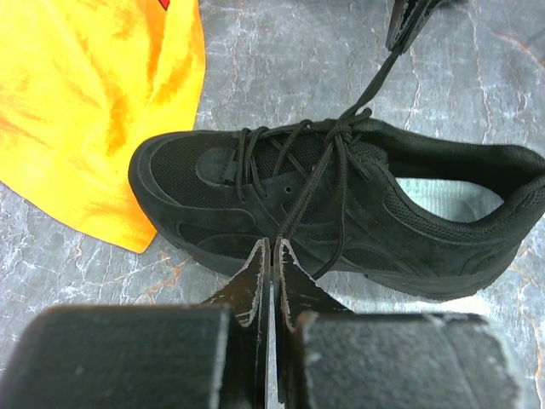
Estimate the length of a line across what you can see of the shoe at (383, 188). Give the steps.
True span ≈ 21.1 cm
Edge pixels: (197, 260), (496, 145)
Span in the image = √((496 − 197)² + (260 − 145)²) = 320 px
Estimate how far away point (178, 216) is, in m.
0.225
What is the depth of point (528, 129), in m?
0.319
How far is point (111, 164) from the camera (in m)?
0.270
